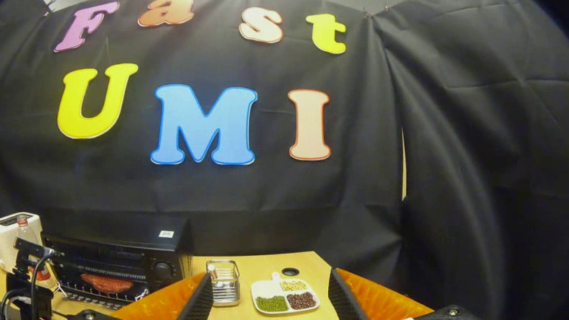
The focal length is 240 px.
i need the depth for the surface at (117, 161)
Answer in a sentence. Measured from the camera, the surface at (117, 161) is 61.5 centimeters away.
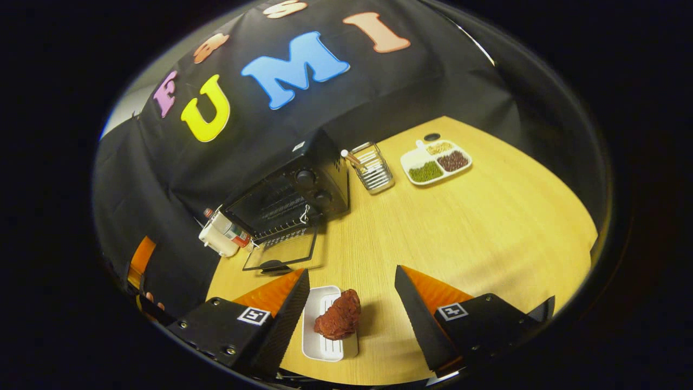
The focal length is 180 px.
i need the depth for the surface at (394, 227)
Answer in a sentence. Measured from the camera, the surface at (394, 227) is 30.0 centimeters away.
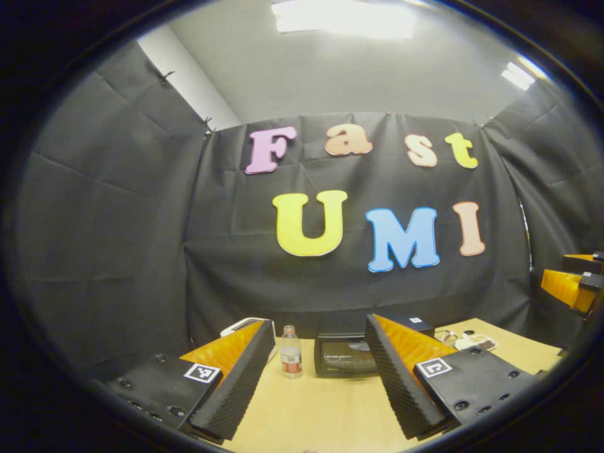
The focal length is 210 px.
i need the depth for the surface at (224, 352)
Answer in a sentence. Measured from the camera, the surface at (224, 352) is 8.8 centimeters away.
